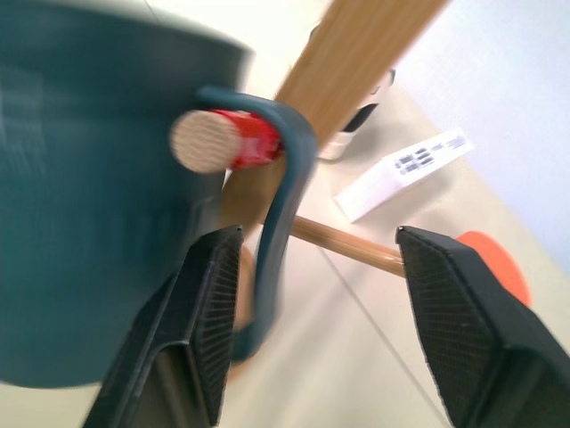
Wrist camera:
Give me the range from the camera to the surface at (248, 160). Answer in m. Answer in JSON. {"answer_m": 0.080}
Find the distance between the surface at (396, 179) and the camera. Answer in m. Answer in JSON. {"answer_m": 0.306}
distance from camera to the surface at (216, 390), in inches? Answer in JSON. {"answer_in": 2.8}
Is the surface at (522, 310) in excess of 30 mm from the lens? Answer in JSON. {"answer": true}
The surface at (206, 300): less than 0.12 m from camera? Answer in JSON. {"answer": true}
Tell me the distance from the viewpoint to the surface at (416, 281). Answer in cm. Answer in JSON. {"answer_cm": 9.1}
